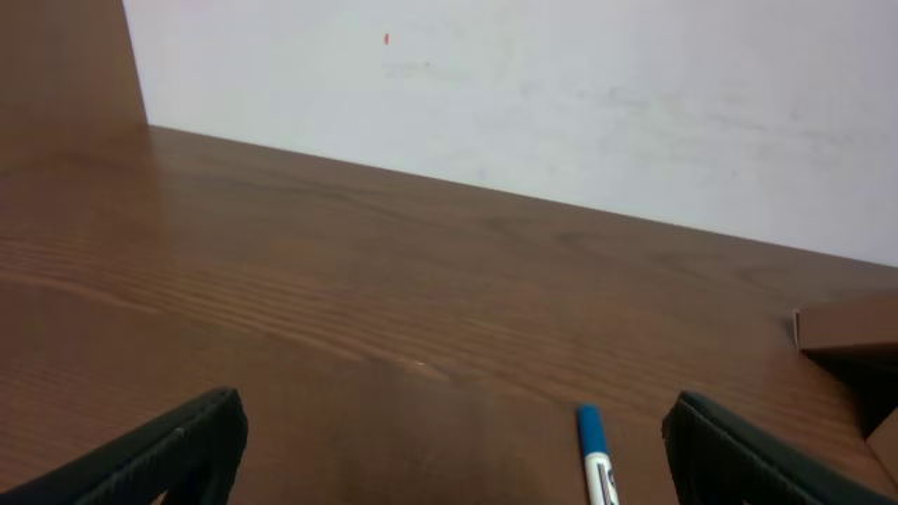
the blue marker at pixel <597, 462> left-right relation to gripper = right
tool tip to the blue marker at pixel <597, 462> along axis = 113 millimeters
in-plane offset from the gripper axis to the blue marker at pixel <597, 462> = 85 millimeters right; 153 millimeters down
